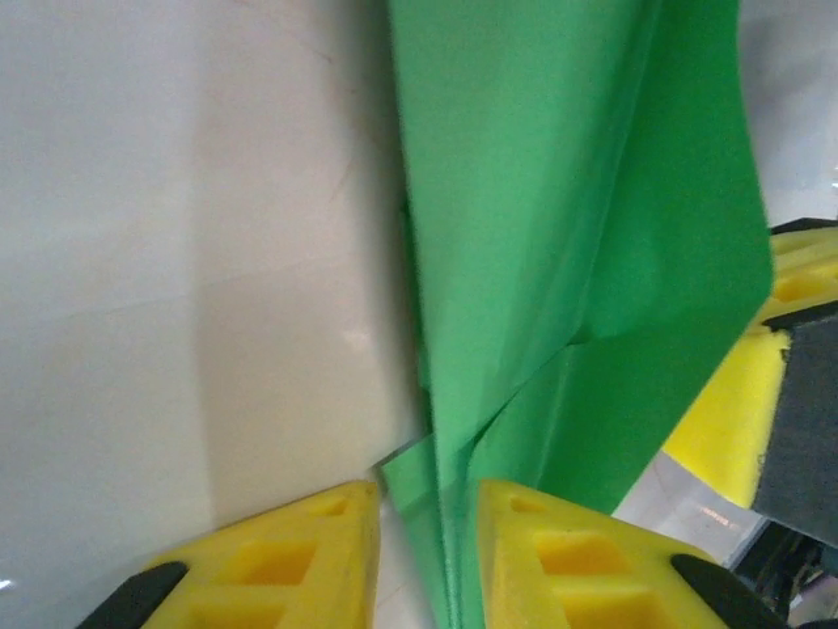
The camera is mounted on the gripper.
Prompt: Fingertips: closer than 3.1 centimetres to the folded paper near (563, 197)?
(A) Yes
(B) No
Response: (B) No

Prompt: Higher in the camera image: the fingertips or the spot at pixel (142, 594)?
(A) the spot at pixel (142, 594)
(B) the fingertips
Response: (B) the fingertips

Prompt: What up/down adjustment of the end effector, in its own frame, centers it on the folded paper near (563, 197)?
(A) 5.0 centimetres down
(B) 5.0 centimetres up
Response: (B) 5.0 centimetres up

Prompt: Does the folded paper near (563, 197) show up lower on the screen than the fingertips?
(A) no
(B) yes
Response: (A) no

